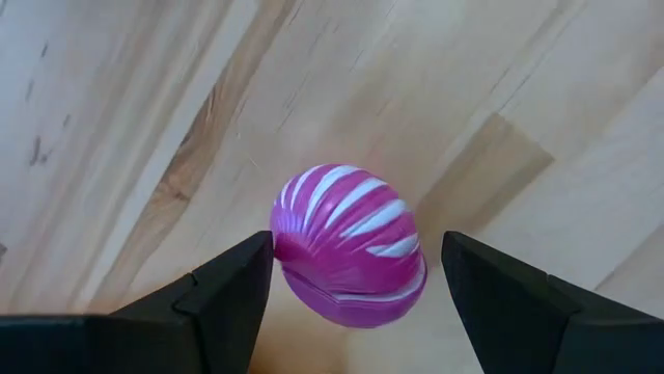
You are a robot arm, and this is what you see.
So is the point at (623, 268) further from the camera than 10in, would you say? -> no
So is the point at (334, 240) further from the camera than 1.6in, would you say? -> yes
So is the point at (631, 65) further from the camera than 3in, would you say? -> yes
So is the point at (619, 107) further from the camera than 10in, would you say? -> no
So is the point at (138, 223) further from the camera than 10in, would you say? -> no
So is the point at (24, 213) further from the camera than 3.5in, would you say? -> yes
